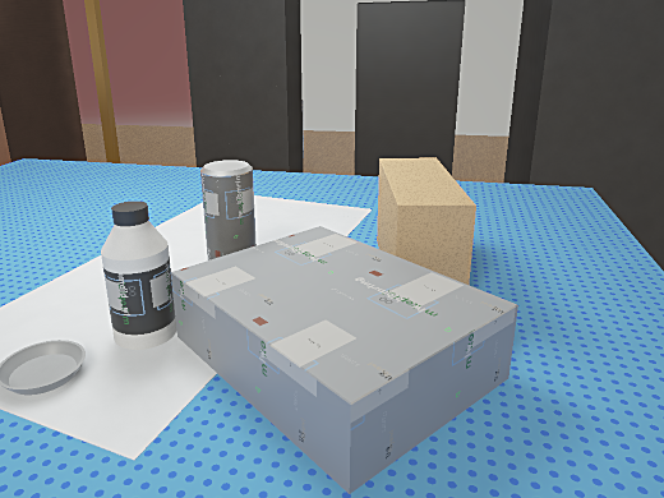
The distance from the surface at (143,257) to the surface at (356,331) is 19.1 cm.
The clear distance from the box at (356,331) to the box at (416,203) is 1.0 cm.
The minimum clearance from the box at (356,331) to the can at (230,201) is 3.2 cm.
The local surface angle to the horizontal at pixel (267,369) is 90°.
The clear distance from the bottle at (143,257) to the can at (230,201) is 6.5 cm.
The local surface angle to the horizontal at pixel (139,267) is 90°.
